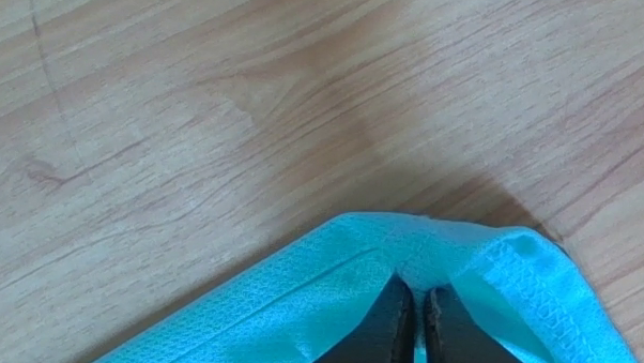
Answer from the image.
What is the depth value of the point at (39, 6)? 5.2in
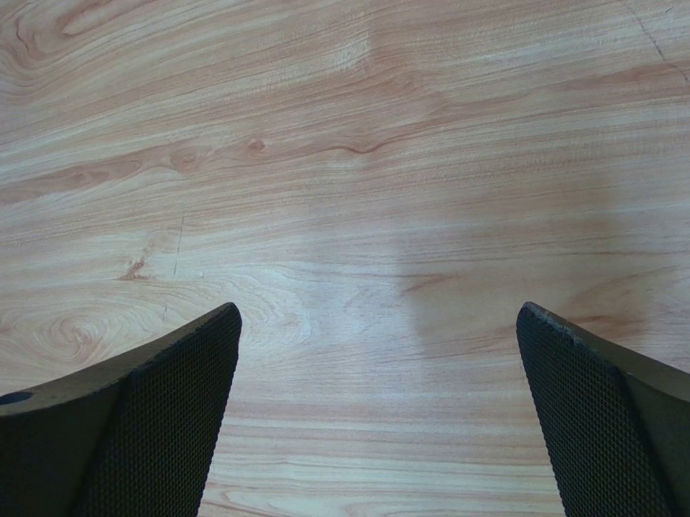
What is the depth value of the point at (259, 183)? 9.5in
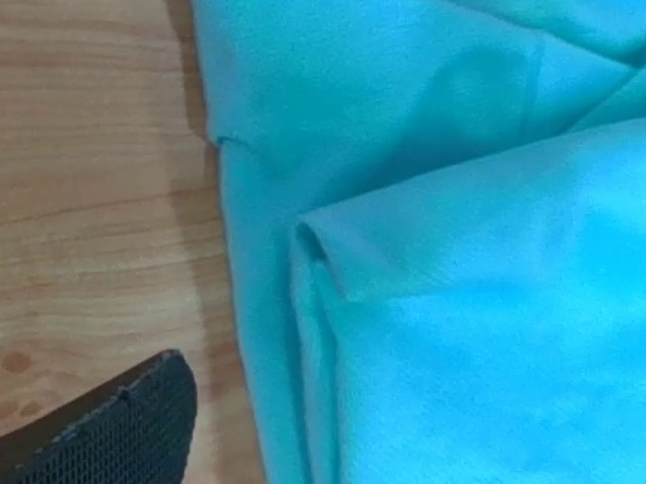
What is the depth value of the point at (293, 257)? 8.7in
